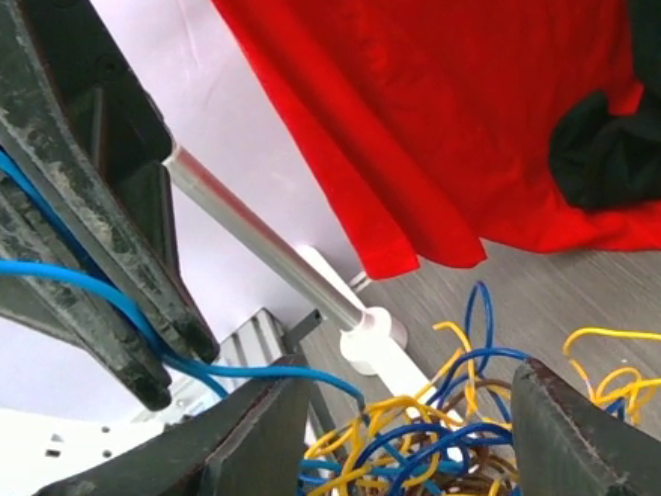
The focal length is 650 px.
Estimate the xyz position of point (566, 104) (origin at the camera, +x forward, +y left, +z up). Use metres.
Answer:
(0.531, -0.198, 0.120)

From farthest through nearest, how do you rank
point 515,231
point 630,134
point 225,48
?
1. point 225,48
2. point 515,231
3. point 630,134

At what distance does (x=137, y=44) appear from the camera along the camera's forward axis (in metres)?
0.61

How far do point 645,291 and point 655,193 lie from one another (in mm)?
78

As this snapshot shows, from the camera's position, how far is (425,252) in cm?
43.0

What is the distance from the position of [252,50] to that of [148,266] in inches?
10.51

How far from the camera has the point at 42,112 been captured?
0.377 ft

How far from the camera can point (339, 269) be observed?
0.74 m

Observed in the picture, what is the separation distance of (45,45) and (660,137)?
0.37m

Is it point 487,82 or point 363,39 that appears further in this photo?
point 487,82

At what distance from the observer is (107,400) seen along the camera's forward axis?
2.482ft

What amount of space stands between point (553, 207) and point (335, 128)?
0.23 meters

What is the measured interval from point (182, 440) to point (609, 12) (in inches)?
20.85

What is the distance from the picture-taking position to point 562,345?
1.550 ft

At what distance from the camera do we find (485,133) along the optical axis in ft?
1.55

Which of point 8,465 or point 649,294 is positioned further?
point 649,294

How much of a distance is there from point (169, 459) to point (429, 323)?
1.656 ft

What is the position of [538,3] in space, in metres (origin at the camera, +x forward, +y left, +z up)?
(0.471, -0.153, 0.178)

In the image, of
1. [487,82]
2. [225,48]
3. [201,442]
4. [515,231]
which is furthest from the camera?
[225,48]

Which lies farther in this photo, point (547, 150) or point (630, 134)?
point (547, 150)

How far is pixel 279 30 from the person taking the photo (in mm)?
355

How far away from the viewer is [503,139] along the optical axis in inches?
19.44

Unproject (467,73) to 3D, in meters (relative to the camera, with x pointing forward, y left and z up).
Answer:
(0.456, -0.097, 0.122)
